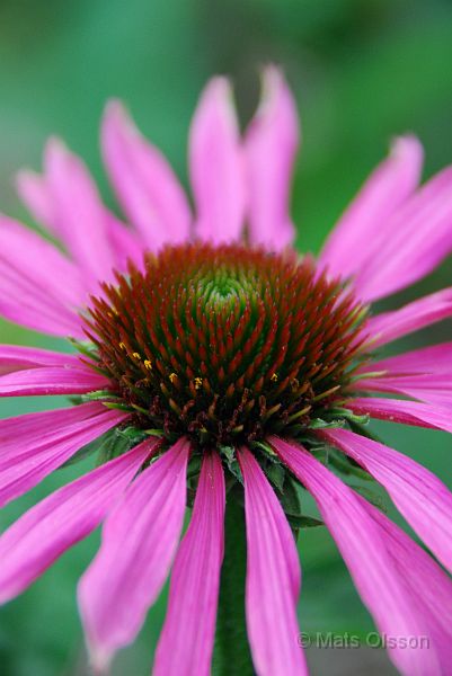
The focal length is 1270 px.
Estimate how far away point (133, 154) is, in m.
0.21
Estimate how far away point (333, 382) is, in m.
0.17
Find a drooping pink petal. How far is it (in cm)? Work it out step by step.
Pixel: (133, 556)
Edges: (92, 661), (183, 438)
Span in the image = √((183 - 92)² + (661 - 438)²) = 241 px
True span ≈ 2.5 cm
Distance from the camera = focal length × true span / span in the image = 1270 × 2.5 / 241 = 13.2 cm
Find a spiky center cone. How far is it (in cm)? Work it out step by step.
Pixel: (226, 343)
Edges: (90, 338), (356, 347)
Span in the image = √((356 - 90)² + (347 - 338)²) = 266 px
True span ≈ 3.4 cm
Distance from the camera = focal length × true span / span in the image = 1270 × 3.4 / 266 = 16.2 cm
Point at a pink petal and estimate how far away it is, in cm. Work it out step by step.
Pixel: (364, 557)
Edges: (274, 437), (439, 674)
Span in the image = √((439 - 274)² + (674 - 437)²) = 289 px
True span ≈ 3.1 cm
Distance from the camera = focal length × true span / span in the image = 1270 × 3.1 / 289 = 13.6 cm
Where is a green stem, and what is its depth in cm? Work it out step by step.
Pixel: (233, 599)
Edges: (231, 674), (233, 494)
Span in the image = √((233 - 231)² + (674 - 494)²) = 180 px
True span ≈ 2.2 cm
Distance from the camera = focal length × true span / span in the image = 1270 × 2.2 / 180 = 15.5 cm
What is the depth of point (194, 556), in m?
0.14
